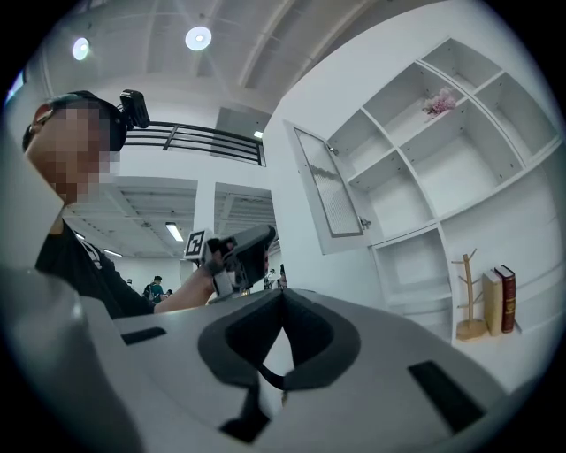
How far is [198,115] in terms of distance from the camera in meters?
2.23

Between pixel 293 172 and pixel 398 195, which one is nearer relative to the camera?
pixel 398 195

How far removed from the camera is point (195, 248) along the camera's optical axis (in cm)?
24.0

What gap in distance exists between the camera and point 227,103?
2470 millimetres

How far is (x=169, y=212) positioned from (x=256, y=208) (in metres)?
1.88

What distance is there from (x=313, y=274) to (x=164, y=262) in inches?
240.51

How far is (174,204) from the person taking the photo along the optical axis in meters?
2.13

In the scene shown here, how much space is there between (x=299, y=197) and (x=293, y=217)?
0.728 ft

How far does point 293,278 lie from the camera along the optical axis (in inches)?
54.56

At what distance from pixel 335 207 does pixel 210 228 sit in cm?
124.9

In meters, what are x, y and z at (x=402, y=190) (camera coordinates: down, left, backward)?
(-0.168, -0.623, -0.542)

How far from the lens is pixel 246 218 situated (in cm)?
310.4

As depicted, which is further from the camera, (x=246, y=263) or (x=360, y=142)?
(x=360, y=142)

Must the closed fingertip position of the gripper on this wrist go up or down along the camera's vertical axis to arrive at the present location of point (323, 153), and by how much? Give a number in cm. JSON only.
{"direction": "up", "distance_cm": 40.0}

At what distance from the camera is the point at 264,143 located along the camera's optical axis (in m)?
2.25

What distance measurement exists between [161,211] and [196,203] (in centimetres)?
174.6

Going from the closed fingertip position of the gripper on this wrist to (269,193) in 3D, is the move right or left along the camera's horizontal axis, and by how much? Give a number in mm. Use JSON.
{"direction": "left", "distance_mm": 192}

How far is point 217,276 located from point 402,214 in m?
0.82

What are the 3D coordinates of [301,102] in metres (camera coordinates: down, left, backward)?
(-1.506, -0.233, -1.317)

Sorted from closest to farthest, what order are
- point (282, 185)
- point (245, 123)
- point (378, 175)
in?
point (378, 175), point (282, 185), point (245, 123)

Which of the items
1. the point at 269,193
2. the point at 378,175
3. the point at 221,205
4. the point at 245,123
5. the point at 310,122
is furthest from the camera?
the point at 245,123

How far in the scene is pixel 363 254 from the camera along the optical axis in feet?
2.47

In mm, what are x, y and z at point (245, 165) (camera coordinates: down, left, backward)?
(-868, 553, -1863)

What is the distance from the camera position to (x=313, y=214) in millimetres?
394

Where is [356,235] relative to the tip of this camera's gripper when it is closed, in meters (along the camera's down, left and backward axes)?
(-0.005, -0.290, -0.361)

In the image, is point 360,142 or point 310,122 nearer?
point 360,142

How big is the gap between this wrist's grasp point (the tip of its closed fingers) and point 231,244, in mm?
166
